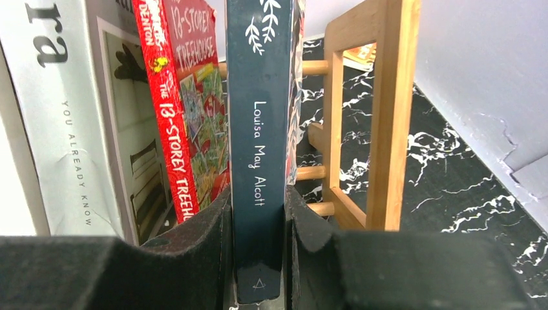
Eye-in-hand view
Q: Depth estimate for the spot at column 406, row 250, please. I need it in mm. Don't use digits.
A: Thirty-two millimetres
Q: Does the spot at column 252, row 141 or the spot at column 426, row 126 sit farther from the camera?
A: The spot at column 426, row 126
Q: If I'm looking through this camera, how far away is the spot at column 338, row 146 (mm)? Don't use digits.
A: Three hundred four millimetres
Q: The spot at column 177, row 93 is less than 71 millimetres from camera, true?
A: No
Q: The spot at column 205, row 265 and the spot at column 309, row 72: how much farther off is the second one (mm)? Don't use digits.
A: Two hundred twenty-four millimetres
